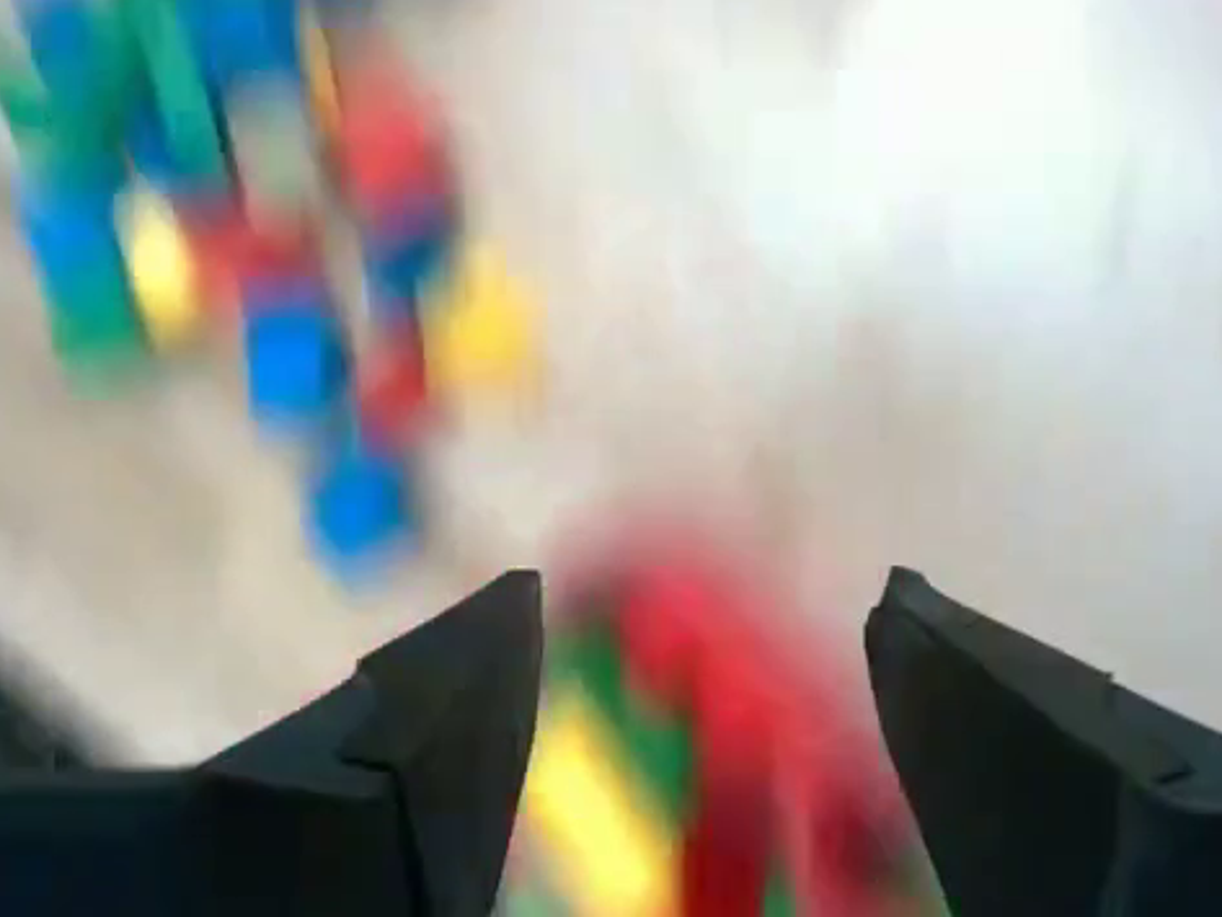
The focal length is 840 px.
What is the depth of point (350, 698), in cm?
6.8
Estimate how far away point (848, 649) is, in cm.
27.2
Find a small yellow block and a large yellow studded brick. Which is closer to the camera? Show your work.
Small yellow block: at (156, 244), depth ≈ 29.5 cm
Large yellow studded brick: at (605, 838), depth ≈ 24.9 cm
Compare the depths: 24.9 < 29.5
Closer to the camera: large yellow studded brick
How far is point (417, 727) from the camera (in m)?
0.06
